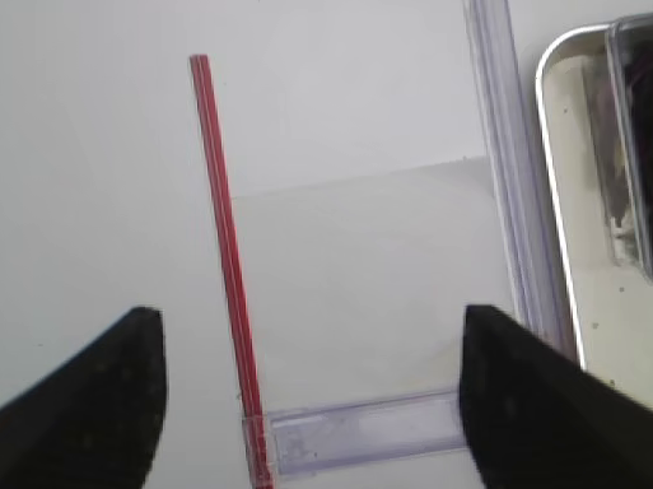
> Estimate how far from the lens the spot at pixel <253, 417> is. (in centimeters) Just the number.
37.0
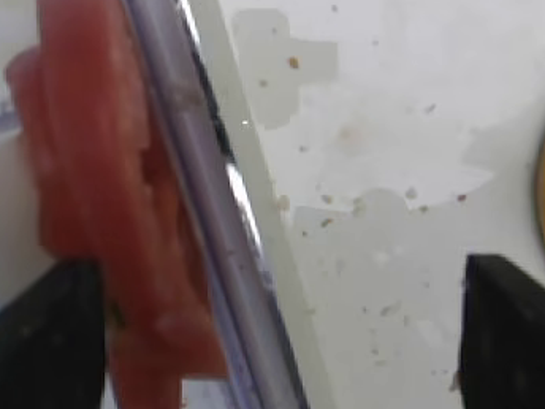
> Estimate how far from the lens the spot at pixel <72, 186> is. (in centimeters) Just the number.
13.0
